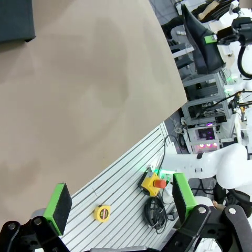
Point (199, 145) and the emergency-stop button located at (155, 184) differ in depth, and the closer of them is the emergency-stop button located at (155, 184).
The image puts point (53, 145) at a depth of 40 cm.
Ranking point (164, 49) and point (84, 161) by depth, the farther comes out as point (164, 49).
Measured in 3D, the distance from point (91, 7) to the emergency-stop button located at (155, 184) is 70 cm.
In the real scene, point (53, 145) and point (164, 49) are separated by 67 cm, point to point.
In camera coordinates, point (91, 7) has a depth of 53 cm.
